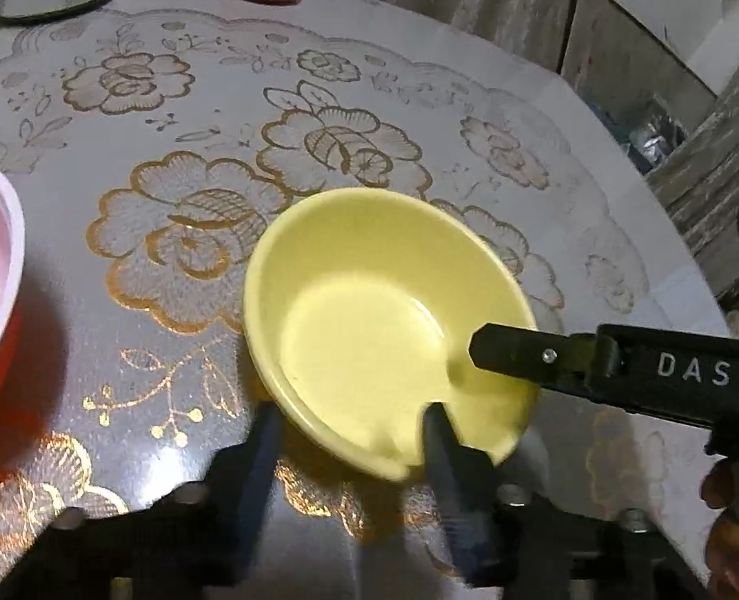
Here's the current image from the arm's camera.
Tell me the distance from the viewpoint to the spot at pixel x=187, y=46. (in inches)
Close to 10 in.
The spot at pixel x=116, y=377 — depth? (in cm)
Maybe 13 cm.
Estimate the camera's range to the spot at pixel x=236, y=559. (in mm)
Depth: 65 mm.
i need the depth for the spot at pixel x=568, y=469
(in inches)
The spot at pixel x=568, y=469 sits about 7 in away.
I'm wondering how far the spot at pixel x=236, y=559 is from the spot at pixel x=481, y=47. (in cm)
Close to 64 cm.
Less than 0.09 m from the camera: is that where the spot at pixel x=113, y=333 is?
no
